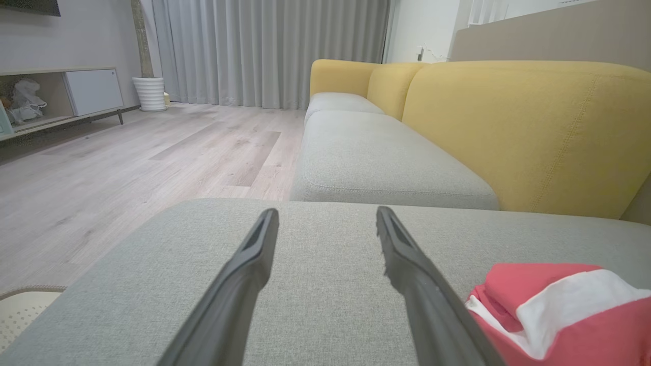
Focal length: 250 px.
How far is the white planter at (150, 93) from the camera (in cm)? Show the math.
True span ≈ 27.5 cm
Edge pixels: (138, 95), (163, 92)
Span in pixels = √((163 - 138)² + (95 - 92)²) = 25 px
Distance from the camera = focal length × true span / span in pixels = 250 × 27.5 / 25 = 275.0 cm
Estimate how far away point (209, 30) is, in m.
3.214
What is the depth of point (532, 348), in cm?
17.7
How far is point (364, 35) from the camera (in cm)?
329.7
